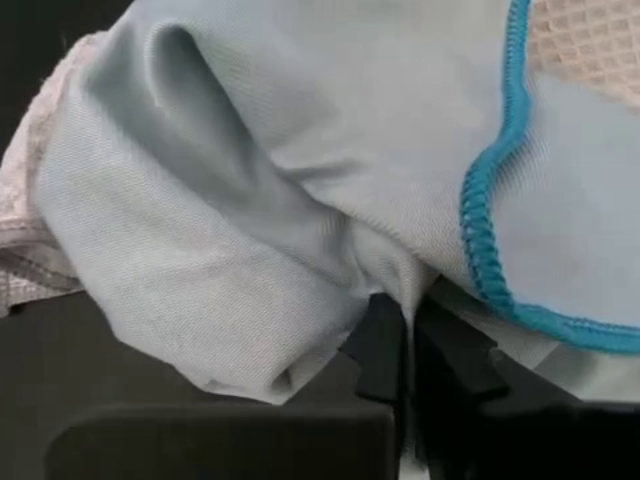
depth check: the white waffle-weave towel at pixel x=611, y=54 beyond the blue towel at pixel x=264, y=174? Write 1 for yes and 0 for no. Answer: 1
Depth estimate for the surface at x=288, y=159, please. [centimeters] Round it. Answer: 11 centimeters
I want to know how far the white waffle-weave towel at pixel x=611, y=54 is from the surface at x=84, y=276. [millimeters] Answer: 189 millimeters
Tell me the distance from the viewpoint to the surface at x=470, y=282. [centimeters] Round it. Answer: 9 centimeters
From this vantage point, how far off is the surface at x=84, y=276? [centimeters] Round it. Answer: 12 centimeters
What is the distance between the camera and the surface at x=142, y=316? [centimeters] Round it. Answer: 11 centimeters
